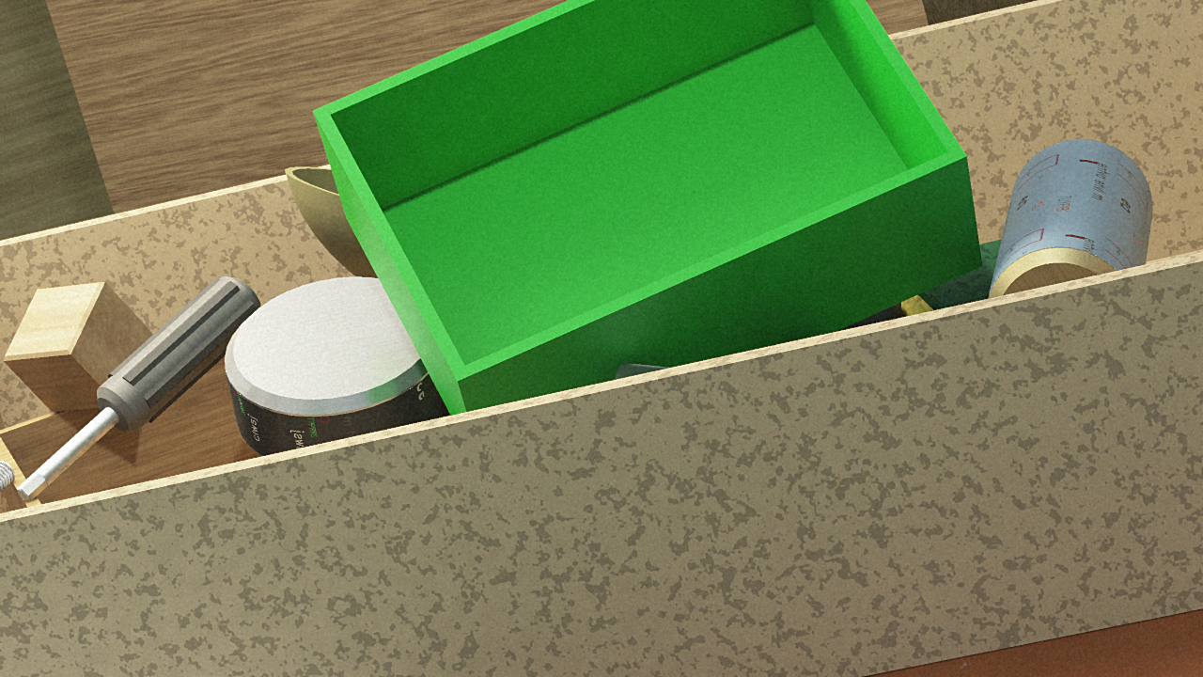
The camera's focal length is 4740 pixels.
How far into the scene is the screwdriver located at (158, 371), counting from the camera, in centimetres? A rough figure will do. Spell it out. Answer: one hundred eighty-six centimetres
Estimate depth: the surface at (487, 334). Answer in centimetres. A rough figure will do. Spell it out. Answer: one hundred seventy-four centimetres
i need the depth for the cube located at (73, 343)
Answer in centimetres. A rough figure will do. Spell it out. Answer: one hundred ninety-one centimetres
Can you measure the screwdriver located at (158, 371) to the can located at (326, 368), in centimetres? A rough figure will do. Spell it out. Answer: twelve centimetres
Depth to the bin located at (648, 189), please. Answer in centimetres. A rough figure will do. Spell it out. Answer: one hundred seventy-seven centimetres
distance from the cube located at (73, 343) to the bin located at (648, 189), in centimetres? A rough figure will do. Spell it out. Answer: twenty-eight centimetres
